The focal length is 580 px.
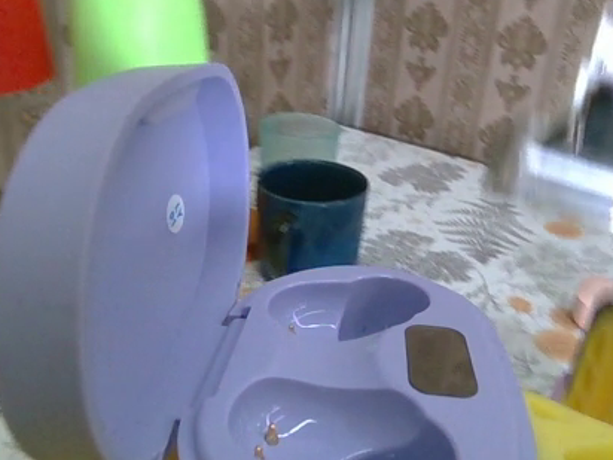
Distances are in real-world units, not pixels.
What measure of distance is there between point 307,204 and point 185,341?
338 millimetres

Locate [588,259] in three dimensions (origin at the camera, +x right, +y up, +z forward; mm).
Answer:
(275, -29, 546)

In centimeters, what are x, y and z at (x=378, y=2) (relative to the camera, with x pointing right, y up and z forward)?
(10.7, 33.9, 84.5)

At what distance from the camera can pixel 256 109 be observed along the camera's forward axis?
783 millimetres

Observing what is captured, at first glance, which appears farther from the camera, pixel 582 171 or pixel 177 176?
pixel 582 171

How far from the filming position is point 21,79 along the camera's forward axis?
1.105 feet

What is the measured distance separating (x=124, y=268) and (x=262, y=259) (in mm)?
409

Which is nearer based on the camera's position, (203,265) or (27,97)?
(203,265)

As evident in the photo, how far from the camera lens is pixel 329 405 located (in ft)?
0.225

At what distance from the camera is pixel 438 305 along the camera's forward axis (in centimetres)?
8.5

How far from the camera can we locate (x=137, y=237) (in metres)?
0.071

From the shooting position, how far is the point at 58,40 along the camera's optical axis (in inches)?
20.84

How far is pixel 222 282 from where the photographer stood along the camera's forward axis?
9.4 centimetres

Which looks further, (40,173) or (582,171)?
(582,171)

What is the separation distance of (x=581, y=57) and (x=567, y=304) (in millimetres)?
387

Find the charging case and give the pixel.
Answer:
[360,441]

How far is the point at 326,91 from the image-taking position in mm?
903

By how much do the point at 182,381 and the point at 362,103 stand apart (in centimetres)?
88.1
